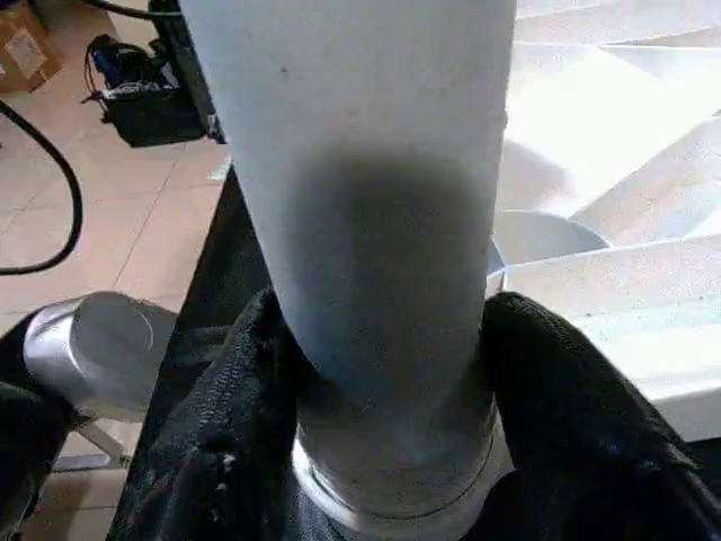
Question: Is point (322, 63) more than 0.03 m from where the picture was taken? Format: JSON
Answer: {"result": true}

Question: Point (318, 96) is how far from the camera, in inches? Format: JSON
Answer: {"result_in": 2.3}

